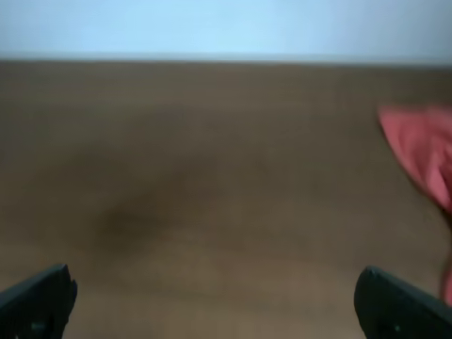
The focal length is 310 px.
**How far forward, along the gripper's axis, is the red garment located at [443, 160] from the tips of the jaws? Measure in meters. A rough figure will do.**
I'd say 0.31 meters.

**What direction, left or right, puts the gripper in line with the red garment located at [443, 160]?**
Hmm, right.

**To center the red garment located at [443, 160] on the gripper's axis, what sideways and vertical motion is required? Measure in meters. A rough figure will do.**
Move the gripper 0.31 meters right and 0.09 meters down.

